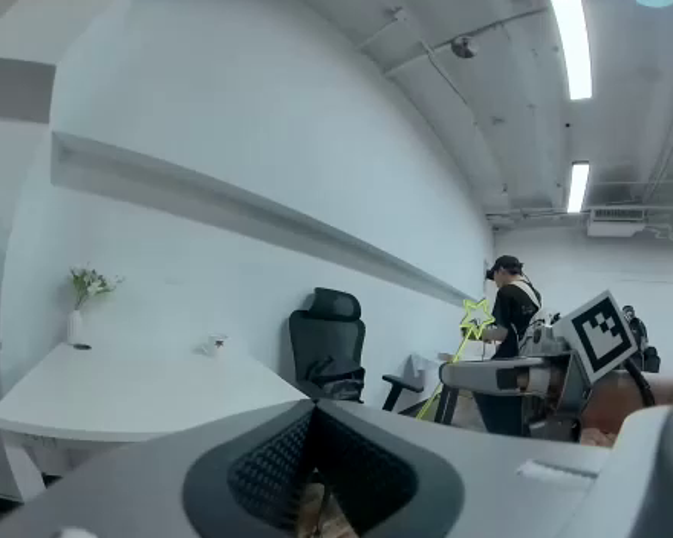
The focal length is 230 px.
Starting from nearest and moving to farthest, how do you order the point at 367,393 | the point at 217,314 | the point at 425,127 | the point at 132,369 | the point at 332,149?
the point at 132,369, the point at 217,314, the point at 332,149, the point at 367,393, the point at 425,127

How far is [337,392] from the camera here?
105.9 cm

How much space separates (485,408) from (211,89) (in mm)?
1293

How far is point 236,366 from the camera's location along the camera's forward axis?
0.82 metres

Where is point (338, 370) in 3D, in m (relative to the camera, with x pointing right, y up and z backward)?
(0.018, -0.518, -1.110)

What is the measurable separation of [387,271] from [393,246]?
11.88 inches

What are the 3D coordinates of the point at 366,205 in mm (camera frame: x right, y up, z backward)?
(191, 402, -1445)

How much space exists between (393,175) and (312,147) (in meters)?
0.78

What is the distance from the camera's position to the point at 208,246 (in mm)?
933

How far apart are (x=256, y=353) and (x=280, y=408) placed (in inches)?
43.84

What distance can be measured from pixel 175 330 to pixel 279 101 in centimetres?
120.5

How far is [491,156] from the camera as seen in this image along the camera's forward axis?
2.68 meters

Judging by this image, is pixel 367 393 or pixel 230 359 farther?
pixel 367 393

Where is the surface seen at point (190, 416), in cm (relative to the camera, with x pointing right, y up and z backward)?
(-33.7, -34.5, -41.3)

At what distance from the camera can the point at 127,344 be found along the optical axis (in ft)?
2.20

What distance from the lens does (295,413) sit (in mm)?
88

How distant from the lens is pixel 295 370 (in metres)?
1.08

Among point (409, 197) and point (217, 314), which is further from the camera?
point (409, 197)

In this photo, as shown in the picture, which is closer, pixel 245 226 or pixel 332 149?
pixel 245 226

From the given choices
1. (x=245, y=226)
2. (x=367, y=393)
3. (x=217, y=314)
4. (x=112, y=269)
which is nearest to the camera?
(x=112, y=269)

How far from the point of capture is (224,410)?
19.14 inches

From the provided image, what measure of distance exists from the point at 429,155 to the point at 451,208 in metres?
0.71

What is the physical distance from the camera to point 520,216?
3733 mm
